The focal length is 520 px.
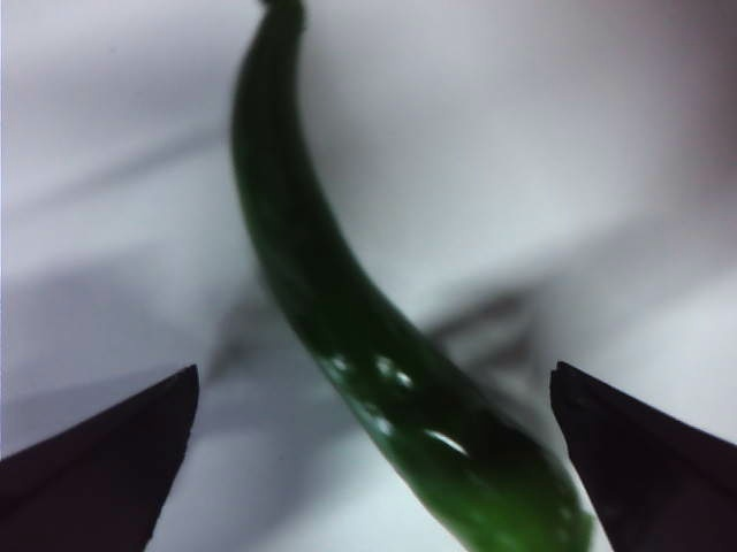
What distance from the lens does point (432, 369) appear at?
12.5cm

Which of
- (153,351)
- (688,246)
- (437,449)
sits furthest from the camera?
(688,246)

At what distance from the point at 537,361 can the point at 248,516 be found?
9.2 cm

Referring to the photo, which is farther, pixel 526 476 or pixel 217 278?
pixel 217 278

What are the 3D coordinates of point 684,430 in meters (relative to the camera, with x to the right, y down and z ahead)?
(0.055, 0.028, 0.094)

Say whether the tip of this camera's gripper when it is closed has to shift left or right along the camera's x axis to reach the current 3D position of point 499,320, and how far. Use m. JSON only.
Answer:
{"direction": "right", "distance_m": 0.036}

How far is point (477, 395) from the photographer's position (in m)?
0.129

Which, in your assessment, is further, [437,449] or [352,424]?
[352,424]

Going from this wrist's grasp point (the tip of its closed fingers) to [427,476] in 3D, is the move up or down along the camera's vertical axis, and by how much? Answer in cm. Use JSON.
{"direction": "down", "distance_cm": 1.9}

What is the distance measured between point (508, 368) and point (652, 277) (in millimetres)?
53

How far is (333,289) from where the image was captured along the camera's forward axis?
0.126 metres

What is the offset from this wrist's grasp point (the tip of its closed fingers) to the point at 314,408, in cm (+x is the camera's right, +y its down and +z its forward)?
(-1.7, 1.0, 1.3)

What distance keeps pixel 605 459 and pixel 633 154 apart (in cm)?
9.5

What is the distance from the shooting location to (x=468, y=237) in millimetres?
152

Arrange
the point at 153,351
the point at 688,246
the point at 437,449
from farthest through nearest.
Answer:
the point at 688,246, the point at 153,351, the point at 437,449

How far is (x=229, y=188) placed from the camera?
0.143 m

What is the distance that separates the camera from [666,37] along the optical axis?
161 millimetres

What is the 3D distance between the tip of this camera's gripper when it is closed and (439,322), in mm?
28

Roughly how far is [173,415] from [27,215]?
6.9 centimetres

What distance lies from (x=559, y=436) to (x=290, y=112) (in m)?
0.120

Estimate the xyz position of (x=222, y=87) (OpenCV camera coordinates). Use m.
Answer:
(-0.042, -0.051, 0.143)

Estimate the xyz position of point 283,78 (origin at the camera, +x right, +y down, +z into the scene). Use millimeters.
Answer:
(-25, -54, 143)

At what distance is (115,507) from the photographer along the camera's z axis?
9.5 cm

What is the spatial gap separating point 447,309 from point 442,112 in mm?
57

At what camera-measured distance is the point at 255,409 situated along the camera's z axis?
0.143m

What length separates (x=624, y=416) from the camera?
0.100 metres
